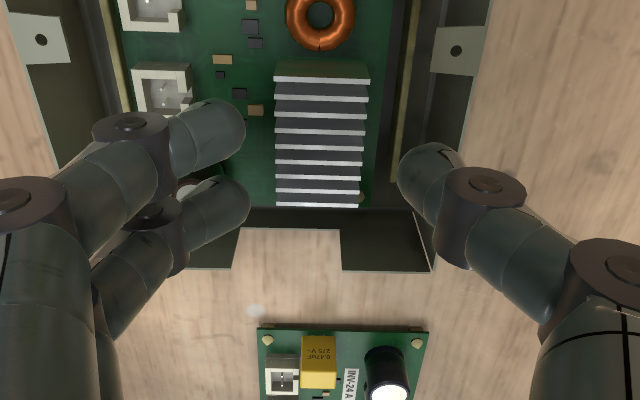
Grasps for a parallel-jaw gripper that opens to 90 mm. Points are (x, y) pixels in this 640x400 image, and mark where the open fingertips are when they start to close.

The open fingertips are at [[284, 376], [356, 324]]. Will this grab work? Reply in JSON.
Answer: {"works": true}

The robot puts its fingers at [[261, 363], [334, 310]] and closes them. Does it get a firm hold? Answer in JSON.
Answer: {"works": false, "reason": "slips"}

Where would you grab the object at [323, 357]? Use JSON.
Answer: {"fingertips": [[281, 351], [354, 352]]}

